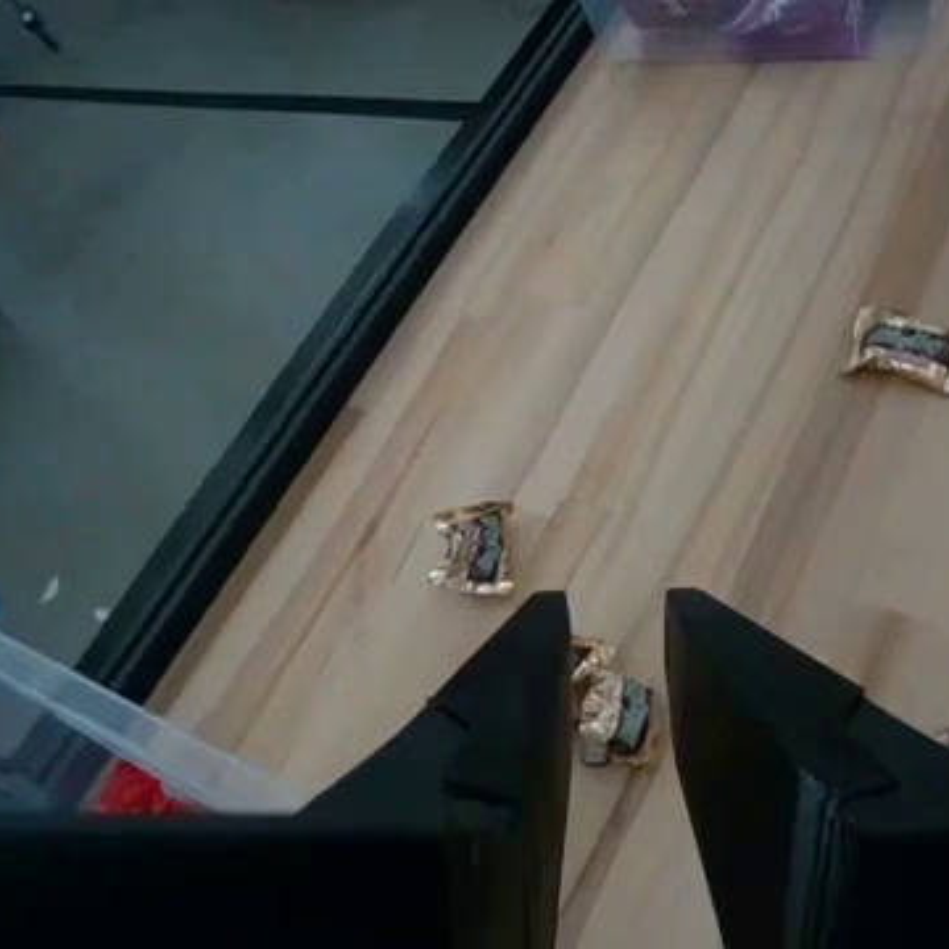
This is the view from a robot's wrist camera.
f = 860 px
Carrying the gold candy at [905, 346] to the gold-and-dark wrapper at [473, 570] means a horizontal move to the left in the frame.
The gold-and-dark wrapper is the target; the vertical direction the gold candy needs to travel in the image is down.
